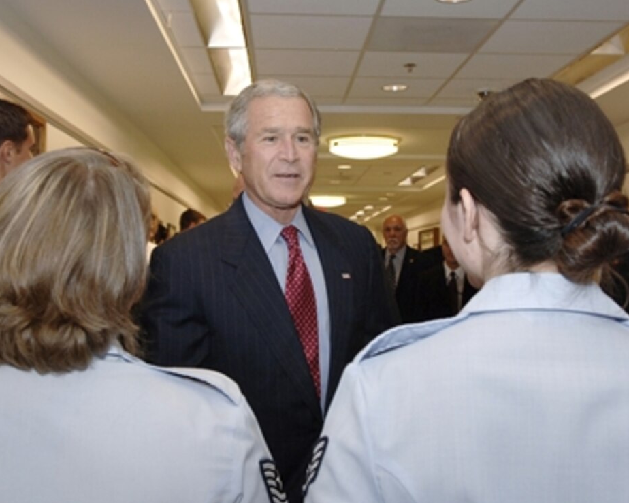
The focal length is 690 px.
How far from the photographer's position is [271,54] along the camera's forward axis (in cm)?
570

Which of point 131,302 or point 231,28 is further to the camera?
point 231,28

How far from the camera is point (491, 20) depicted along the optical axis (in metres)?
4.86

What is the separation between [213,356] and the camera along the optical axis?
1.83m

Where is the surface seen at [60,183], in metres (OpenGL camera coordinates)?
(-0.37, 0.10, -1.01)

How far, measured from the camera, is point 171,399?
0.99 m

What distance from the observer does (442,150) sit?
9.94 meters

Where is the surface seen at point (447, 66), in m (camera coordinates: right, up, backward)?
(1.16, 1.61, -6.04)

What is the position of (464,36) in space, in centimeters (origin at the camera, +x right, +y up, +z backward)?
(113, 162, -521)

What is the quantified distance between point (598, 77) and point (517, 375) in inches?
252

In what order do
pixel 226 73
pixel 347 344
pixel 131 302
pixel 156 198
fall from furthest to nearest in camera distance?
pixel 156 198 → pixel 226 73 → pixel 347 344 → pixel 131 302

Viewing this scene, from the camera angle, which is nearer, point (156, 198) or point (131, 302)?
point (131, 302)

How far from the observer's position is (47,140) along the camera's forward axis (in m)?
5.00

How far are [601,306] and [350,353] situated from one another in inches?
43.3

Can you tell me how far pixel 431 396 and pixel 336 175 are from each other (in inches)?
470

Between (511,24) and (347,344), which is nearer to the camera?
(347,344)

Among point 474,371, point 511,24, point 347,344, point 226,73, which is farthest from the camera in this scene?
point 226,73

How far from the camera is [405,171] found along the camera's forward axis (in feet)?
39.3

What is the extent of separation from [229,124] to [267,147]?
189mm

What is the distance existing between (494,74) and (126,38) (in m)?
3.23

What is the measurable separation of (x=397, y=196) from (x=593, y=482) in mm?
14965

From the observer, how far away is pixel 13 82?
4362mm

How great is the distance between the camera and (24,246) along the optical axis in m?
0.97
